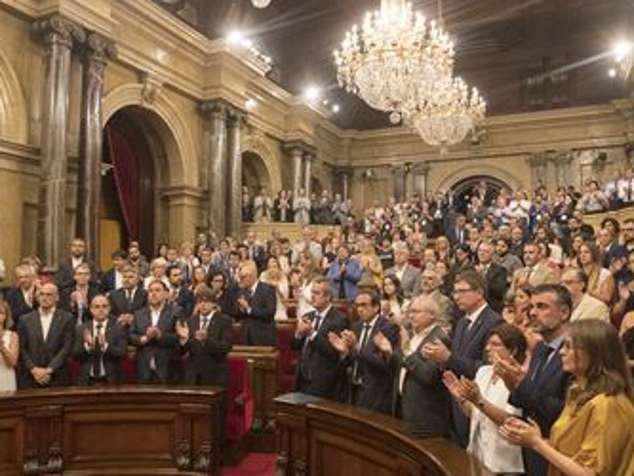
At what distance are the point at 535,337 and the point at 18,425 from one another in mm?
3168

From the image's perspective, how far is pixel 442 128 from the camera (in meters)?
10.6

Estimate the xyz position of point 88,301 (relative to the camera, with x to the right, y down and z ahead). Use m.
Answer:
(-1.91, 0.53, 5.16)

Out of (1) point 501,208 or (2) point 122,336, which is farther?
(1) point 501,208

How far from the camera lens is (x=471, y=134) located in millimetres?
15183

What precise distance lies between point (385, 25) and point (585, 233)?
3553 millimetres

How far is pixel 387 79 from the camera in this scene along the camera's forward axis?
8.00 metres

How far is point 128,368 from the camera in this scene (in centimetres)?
498

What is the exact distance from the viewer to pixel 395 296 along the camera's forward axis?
5.63 meters

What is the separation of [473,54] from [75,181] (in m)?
11.6

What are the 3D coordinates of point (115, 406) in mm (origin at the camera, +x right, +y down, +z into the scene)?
(-1343, 1121, 4115)

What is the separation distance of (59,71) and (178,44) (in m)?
3.37

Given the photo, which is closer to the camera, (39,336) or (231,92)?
(39,336)

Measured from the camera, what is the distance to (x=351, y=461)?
11.2 ft

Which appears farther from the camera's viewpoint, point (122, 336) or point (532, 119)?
point (532, 119)

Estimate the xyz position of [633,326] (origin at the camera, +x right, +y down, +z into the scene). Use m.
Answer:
(1.80, 0.51, 3.56)

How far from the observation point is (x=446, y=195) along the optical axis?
598 inches

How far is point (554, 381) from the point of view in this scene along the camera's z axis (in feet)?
7.45

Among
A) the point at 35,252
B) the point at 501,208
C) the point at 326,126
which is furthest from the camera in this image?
the point at 326,126

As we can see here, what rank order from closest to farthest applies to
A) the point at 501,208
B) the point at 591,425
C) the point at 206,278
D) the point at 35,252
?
1. the point at 591,425
2. the point at 206,278
3. the point at 35,252
4. the point at 501,208

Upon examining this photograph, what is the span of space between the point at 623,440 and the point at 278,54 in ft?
46.2

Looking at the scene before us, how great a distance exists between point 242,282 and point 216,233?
19.7 ft

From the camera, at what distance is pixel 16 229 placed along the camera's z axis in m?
7.93
